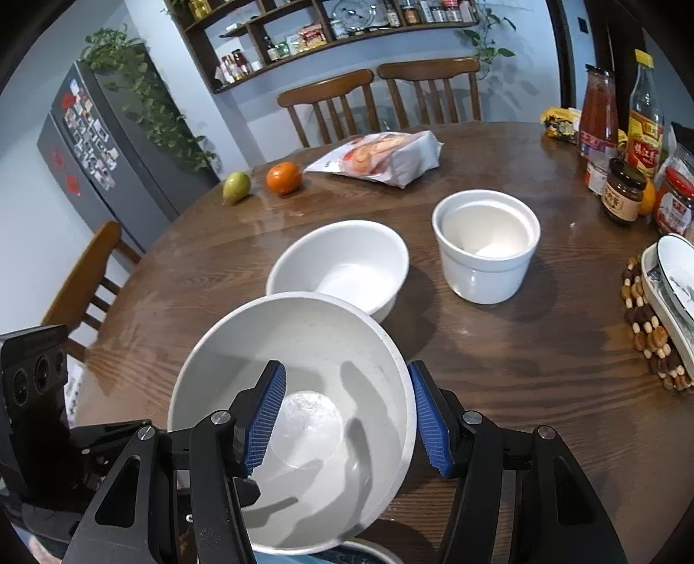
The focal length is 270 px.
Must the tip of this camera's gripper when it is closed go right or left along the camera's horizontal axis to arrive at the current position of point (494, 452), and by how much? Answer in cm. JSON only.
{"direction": "right", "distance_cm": 4.2}

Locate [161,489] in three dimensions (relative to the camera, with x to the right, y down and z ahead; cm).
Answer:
(-5.2, 5.5, 4.7)

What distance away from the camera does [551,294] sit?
0.182 meters

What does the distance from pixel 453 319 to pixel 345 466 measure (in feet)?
0.452

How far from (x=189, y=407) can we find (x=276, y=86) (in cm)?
148.4

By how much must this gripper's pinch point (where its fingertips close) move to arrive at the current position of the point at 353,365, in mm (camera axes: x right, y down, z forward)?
(4, 4, 22)

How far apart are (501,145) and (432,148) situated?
178 mm

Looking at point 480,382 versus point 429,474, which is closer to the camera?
point 429,474

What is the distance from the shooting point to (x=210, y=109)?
1.007 metres

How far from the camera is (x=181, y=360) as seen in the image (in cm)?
26.5

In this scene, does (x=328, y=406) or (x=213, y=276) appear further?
(x=213, y=276)

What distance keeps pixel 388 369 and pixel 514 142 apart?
0.497m

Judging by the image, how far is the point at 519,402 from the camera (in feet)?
0.472

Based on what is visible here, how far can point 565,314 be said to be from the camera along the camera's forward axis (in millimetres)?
166

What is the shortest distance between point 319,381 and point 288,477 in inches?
2.70

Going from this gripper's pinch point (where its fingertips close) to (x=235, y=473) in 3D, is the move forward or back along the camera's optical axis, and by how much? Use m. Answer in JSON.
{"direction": "back", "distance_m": 0.068}

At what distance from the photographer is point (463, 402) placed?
16.0 cm

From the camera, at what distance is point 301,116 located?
3.617 feet

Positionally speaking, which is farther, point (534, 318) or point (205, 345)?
point (534, 318)

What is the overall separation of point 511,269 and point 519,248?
0.159 ft

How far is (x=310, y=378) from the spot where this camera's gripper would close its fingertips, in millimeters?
49

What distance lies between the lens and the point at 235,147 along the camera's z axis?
1202 mm

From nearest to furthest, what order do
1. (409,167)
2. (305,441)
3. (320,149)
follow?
(305,441)
(409,167)
(320,149)

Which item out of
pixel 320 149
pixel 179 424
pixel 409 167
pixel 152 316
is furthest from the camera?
pixel 320 149

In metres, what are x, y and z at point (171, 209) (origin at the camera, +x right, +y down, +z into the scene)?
(-0.880, -0.440, 1.103)

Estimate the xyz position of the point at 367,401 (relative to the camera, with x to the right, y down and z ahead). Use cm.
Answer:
(1.3, 6.0, 14.2)

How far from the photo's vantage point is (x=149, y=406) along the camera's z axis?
234 millimetres
